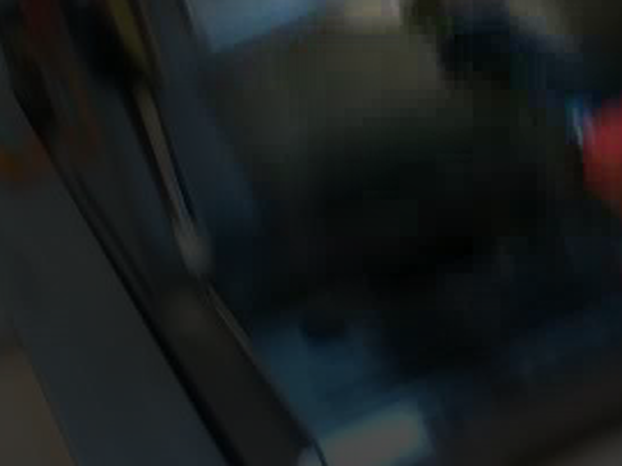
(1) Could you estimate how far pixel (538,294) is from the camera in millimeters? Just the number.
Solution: 536
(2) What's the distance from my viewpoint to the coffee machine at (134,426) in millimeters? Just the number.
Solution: 526
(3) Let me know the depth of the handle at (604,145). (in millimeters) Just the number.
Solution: 384
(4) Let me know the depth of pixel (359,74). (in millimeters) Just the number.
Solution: 565
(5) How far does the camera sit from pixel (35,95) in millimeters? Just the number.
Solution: 729
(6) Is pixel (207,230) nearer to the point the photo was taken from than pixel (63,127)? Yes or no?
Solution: yes
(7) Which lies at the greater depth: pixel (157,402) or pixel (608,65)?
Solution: pixel (608,65)
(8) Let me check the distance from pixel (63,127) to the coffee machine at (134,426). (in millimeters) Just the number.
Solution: 182
